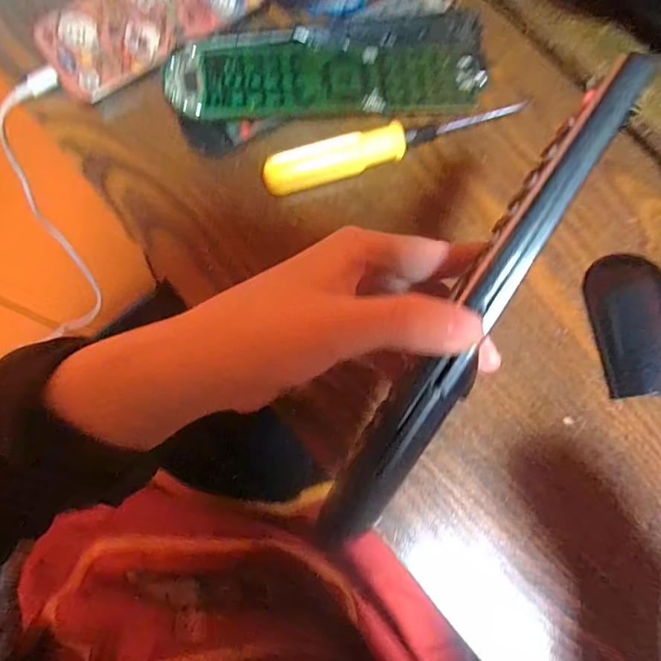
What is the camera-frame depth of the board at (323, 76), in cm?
27.7
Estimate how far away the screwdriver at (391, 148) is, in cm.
27.6
